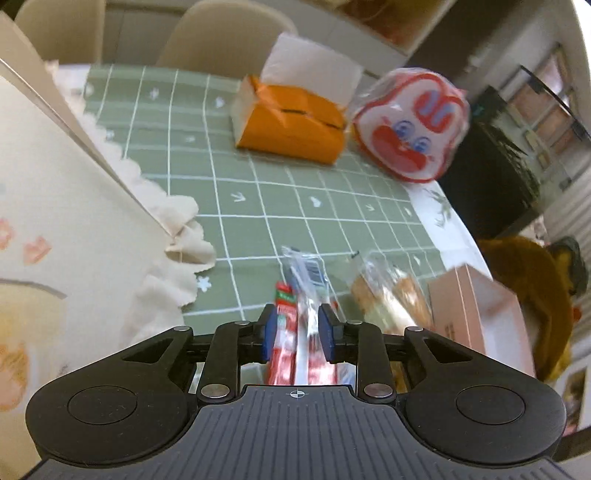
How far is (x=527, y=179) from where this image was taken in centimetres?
145.3

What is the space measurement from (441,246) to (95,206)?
1.627 ft

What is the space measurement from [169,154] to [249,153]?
0.342ft

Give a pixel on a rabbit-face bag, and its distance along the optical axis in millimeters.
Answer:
(410, 125), 413 millimeters

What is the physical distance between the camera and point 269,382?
19.0cm

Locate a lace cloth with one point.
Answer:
(55, 221)

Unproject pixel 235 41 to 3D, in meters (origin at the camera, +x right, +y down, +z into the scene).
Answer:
(-0.179, -0.610, 0.653)

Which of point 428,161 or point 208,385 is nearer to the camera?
point 208,385

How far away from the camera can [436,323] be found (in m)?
0.33

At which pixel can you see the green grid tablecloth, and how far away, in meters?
(229,177), 0.302 meters

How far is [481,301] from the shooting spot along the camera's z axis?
389 millimetres

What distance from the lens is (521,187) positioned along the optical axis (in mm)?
1454

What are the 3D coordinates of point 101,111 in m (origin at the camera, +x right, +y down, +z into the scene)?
(-0.253, -0.174, 0.264)

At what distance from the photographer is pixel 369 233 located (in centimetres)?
36.6

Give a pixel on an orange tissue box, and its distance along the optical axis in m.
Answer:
(291, 118), 0.322 m

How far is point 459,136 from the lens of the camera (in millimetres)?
436

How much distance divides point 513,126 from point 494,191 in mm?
653

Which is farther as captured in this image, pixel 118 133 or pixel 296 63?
pixel 296 63

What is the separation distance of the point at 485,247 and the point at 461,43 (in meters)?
2.18

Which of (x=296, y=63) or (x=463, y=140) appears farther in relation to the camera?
(x=463, y=140)

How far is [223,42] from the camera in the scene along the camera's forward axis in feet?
2.11
